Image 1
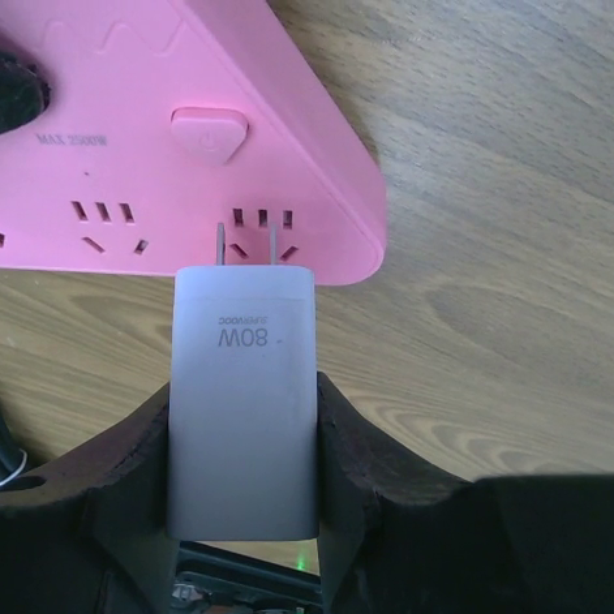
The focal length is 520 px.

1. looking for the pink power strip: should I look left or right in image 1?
Left
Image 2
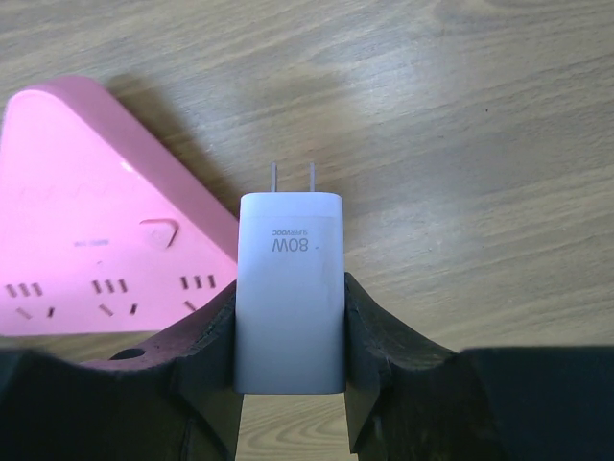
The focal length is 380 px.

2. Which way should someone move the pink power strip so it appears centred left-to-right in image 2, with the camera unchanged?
Right
